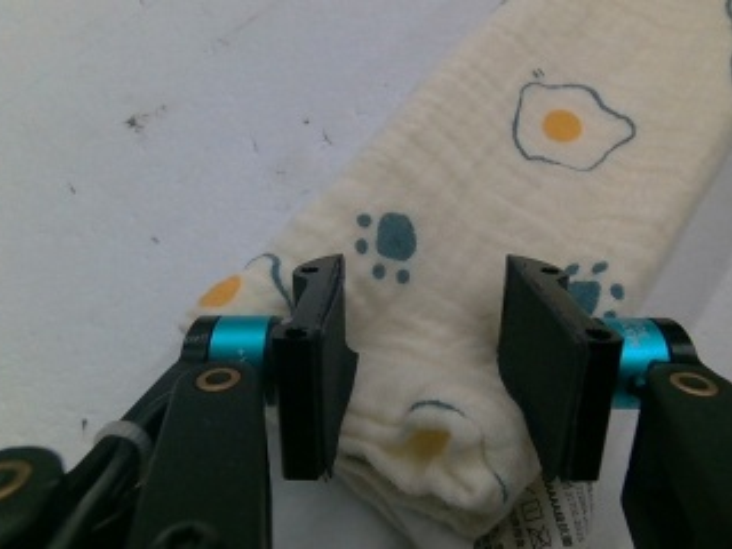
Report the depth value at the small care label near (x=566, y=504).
approx. 8.2 centimetres
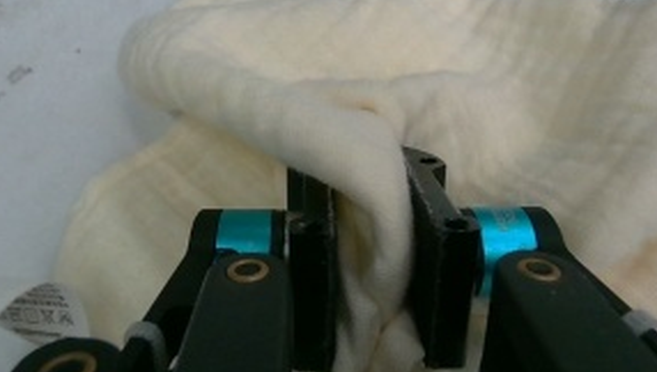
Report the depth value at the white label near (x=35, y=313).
approx. 9.7 centimetres
